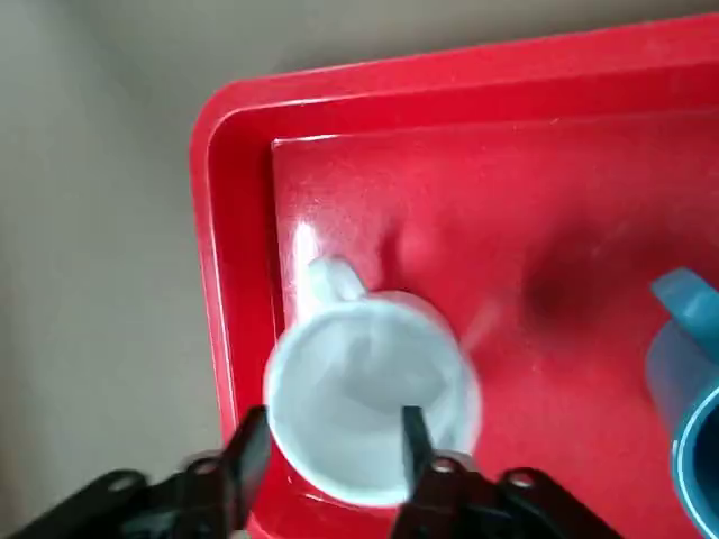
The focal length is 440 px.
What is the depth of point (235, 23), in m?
0.226
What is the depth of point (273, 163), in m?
0.232
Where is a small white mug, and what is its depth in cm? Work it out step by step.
Location: (371, 394)
Edge pixels: (314, 487), (419, 309)
Apparent size = sqrt((419 - 314)^2 + (487 - 309)^2) = 207 px
True size ≈ 8.7 cm
Distance = focal length * true size / apparent size = 440 * 8.7 / 207 = 18.5 cm
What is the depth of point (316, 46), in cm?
21.2
